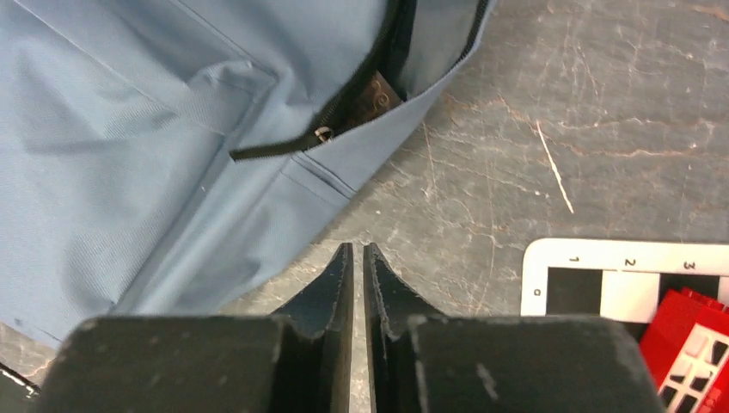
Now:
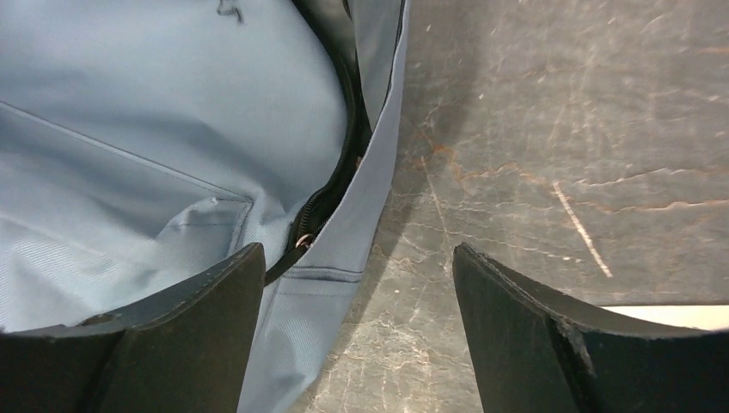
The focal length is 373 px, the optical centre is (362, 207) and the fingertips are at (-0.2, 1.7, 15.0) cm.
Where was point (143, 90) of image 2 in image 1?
out of view
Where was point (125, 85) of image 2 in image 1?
out of view
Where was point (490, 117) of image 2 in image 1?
[486, 51]
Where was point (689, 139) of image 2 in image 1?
[662, 93]
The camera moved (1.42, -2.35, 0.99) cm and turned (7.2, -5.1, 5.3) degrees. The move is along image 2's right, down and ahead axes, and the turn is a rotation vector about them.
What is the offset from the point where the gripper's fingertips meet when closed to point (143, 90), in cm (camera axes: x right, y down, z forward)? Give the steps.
Same point in image 1: out of view, so can't triangulate
Depth ~ 24.7 cm
Right of the camera ~ -14.7 cm
Down from the camera ~ -7.8 cm
From the fingertips = (right, down, depth) - fingertips = (-14.7, -7.8, 24.7) - (-0.2, 1.7, 15.0) = (-14.5, -9.5, 9.7) cm
Between the fingers? no
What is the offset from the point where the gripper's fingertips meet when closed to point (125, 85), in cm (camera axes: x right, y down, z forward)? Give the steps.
Same point in image 1: out of view, so can't triangulate
Depth ~ 24.7 cm
Right of the camera ~ -15.9 cm
Down from the camera ~ -8.2 cm
From the fingertips = (right, down, depth) - fingertips = (-15.9, -8.2, 24.7) - (-0.2, 1.7, 15.0) = (-15.7, -9.9, 9.7) cm
Between the fingers? no
